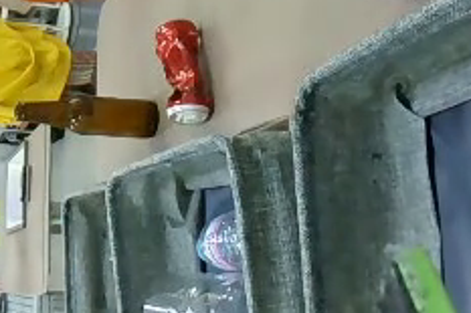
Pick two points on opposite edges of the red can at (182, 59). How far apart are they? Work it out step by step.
Actual size: about 12.1 cm
Endpoints: (176, 22), (192, 121)
Apparent size = sqrt((192 - 176)^2 + (121 - 22)^2) = 100 px
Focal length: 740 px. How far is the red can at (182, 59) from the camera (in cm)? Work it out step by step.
Distance = focal length * actual size / apparent size = 740 * 12.1 / 100 = 89.5 cm
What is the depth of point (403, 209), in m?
0.475
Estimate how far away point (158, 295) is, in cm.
78.2
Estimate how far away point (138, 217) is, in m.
0.805
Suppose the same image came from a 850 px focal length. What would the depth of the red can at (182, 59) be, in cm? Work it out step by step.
Distance = focal length * actual size / apparent size = 850 * 12.1 / 100 = 102.8 cm
